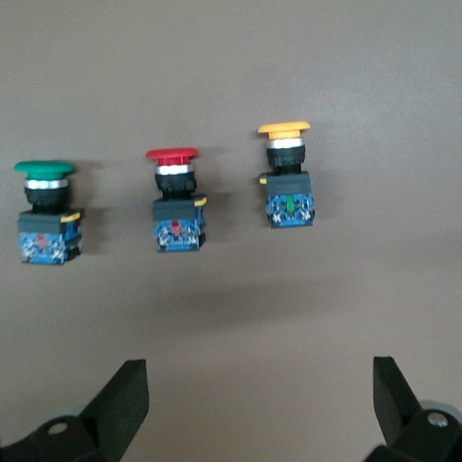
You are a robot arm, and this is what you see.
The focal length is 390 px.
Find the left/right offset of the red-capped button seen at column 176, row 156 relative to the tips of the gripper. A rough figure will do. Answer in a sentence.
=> It's 3 in to the left.
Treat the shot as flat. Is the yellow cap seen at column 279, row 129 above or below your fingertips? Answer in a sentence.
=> In the shot, the yellow cap seen at column 279, row 129 is above the fingertips.
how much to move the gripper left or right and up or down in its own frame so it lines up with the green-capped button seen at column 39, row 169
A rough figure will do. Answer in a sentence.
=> You'd move 7 in to the left and 3 in up.
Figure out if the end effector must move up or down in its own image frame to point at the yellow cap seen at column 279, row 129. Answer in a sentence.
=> That's a move up.
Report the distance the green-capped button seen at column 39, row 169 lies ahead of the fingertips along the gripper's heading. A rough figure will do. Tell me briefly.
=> Looks like 5 in.
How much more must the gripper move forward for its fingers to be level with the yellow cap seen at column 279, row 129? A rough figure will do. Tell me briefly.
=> 5 in or so.
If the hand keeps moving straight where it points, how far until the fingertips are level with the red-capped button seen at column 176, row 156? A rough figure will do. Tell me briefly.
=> 5 in along the approach axis.
